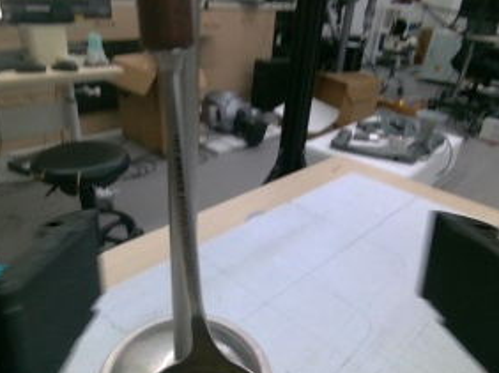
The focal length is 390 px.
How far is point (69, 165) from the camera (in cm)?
120.0
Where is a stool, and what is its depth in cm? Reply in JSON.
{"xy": [78, 167], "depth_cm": 119.6}
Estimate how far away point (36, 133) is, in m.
1.900
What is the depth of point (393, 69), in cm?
468.7
